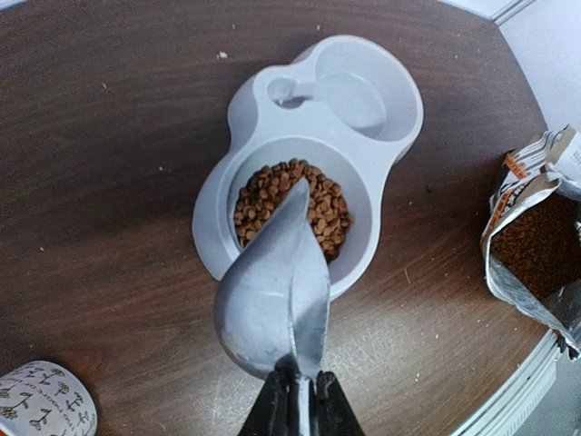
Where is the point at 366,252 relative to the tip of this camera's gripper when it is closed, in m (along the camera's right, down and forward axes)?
(0.055, -0.032, 0.154)

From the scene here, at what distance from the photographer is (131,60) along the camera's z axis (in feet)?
0.813

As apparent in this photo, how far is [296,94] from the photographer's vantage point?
258 mm

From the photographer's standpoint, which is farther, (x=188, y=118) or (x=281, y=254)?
(x=188, y=118)

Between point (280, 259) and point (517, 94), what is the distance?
27.99 inches

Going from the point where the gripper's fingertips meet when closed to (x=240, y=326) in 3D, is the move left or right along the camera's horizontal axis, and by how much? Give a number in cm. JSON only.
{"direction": "left", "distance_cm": 2.0}

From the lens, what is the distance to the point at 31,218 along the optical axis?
19.7 centimetres

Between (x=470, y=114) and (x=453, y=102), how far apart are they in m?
0.042

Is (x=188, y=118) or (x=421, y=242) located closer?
(x=188, y=118)

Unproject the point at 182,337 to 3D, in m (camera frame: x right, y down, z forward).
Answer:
(-0.096, 0.092, 0.232)

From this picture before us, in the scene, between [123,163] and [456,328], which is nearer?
[123,163]

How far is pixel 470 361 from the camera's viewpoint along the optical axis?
1.116ft

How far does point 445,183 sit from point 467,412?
12.64 inches

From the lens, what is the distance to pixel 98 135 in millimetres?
229

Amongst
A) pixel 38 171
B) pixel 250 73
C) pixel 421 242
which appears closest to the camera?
pixel 38 171

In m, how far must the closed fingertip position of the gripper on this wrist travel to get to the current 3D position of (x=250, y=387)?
0.180

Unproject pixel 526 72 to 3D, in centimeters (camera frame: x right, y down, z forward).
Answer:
(59.3, -40.4, 57.4)

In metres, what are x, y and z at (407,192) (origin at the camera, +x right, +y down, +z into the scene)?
(0.126, -0.041, 0.338)

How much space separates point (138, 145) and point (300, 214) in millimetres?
197

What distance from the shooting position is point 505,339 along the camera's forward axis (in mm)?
373

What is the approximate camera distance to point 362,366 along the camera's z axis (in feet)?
0.932

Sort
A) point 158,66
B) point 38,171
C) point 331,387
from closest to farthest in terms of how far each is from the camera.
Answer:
1. point 331,387
2. point 38,171
3. point 158,66

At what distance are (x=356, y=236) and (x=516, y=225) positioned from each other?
27.6 centimetres

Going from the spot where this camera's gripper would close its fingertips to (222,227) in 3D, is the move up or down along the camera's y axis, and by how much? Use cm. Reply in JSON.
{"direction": "up", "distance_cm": 5.3}

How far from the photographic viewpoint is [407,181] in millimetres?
340

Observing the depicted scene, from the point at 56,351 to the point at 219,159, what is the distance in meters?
0.227

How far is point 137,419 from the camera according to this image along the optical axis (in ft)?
0.667
